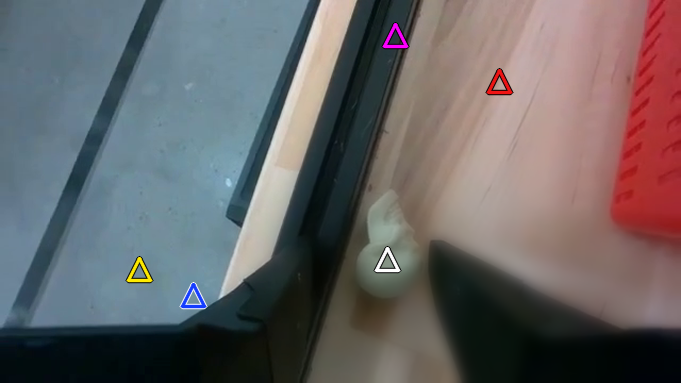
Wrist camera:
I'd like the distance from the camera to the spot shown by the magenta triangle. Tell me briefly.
Estimated at 11.2 cm.
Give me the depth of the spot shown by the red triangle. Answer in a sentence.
The camera is 11.8 cm from the spot shown by the red triangle.
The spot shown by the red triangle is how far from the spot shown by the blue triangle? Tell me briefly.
About 105.1 cm, straight-line.
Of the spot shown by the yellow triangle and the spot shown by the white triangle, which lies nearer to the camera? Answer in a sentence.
That's the spot shown by the white triangle.
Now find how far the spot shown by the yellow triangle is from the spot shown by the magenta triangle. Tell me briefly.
About 114.8 cm, straight-line.
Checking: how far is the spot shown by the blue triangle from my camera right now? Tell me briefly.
98.9 cm, roughly.
